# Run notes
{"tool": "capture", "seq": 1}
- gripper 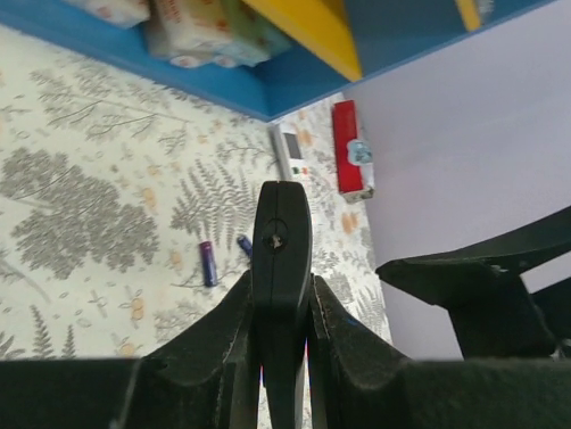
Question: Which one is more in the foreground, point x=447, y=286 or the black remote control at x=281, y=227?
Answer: black remote control at x=281, y=227

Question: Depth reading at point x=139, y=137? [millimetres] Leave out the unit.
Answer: 391

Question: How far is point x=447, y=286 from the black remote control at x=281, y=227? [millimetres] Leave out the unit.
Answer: 180

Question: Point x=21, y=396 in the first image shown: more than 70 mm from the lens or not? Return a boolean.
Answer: false

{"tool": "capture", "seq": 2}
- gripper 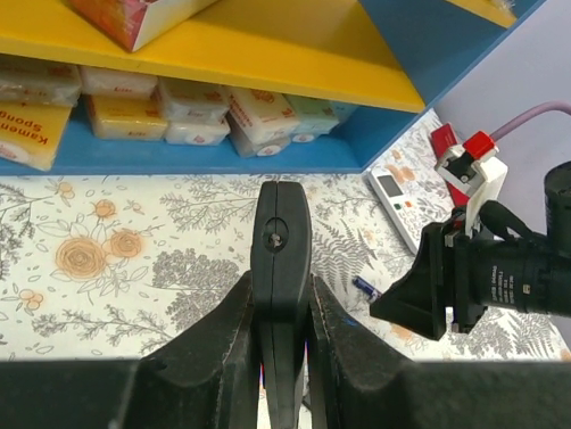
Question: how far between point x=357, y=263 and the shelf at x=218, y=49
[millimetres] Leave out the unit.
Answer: 299

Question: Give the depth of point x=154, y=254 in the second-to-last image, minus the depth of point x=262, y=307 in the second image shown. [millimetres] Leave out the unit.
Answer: 271

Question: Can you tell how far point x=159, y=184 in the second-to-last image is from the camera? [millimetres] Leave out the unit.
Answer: 398

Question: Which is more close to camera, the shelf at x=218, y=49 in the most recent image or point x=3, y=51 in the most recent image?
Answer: point x=3, y=51 in the most recent image

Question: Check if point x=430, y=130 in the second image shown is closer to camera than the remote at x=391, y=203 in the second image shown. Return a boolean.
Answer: false

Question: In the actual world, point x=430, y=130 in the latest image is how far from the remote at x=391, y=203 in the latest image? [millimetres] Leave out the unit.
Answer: 319

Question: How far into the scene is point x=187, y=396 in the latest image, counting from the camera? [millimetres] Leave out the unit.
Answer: 44

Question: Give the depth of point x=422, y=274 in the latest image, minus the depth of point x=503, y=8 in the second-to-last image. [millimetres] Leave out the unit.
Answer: -70

